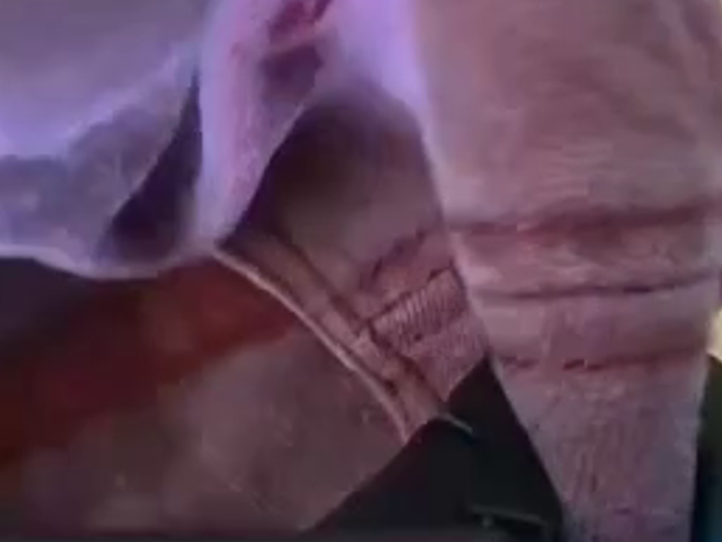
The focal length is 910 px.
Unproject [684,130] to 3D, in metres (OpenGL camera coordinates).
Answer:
(0.030, 0.013, -0.081)

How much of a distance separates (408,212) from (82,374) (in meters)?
0.04

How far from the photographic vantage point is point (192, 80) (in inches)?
4.37

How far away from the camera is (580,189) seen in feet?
0.26

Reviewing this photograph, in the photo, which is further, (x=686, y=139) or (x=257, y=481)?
(x=257, y=481)

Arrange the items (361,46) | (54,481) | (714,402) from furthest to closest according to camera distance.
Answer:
(54,481) > (361,46) > (714,402)

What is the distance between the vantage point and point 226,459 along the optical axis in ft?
0.40

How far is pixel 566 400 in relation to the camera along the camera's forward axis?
0.244ft

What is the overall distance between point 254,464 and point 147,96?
47 mm

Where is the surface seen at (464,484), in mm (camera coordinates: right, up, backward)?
(7, -15, -65)

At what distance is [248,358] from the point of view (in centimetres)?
11.9

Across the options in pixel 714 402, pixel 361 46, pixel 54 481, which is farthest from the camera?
pixel 54 481

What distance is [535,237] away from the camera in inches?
3.15

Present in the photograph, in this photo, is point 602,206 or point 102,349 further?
point 102,349

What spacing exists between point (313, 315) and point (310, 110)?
0.083ft

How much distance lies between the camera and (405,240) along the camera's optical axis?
11.1 cm

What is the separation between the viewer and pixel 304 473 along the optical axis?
119mm

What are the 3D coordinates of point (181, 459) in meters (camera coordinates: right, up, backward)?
(-0.022, -0.023, -0.121)

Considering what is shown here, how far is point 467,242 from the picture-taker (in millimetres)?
82

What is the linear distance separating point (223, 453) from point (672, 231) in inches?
2.60

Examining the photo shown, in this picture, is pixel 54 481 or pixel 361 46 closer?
pixel 361 46

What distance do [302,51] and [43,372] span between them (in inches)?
1.99
